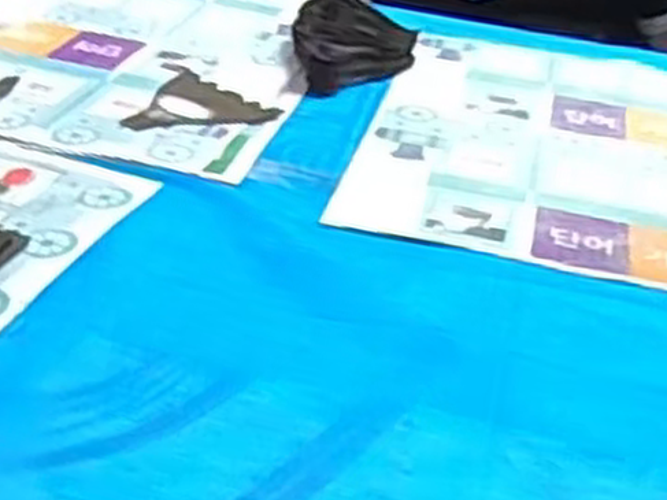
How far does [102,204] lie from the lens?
78.8 cm

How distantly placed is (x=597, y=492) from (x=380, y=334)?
0.564ft

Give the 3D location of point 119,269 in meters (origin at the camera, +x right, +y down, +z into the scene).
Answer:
(-0.142, 0.013, 0.715)

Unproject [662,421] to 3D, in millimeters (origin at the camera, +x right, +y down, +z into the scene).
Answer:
(190, 99, 626)

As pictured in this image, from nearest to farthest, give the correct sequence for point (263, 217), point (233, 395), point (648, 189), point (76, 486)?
point (76, 486), point (233, 395), point (263, 217), point (648, 189)

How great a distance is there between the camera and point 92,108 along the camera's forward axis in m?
0.92

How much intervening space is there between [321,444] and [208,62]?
55.1 centimetres

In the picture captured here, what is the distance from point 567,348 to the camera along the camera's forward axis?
67.9cm

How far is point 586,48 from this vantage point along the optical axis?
45.72 inches

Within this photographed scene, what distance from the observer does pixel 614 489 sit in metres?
0.57

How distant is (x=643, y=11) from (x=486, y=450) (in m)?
0.92

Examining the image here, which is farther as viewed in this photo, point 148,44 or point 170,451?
point 148,44

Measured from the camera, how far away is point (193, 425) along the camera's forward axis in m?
0.60

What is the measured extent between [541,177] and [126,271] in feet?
1.21

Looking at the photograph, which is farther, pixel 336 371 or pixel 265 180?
pixel 265 180

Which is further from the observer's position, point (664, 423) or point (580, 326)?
point (580, 326)

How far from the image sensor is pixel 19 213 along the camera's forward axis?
75.8 centimetres

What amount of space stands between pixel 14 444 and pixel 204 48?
1.947ft

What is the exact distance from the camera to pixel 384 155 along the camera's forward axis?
90.5 centimetres

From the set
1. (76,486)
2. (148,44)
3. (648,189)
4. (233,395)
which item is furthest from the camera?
(148,44)

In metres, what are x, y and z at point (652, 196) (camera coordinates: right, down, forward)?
(0.261, -0.044, 0.888)

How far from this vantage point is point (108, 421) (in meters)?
0.59

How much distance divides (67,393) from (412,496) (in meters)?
0.20
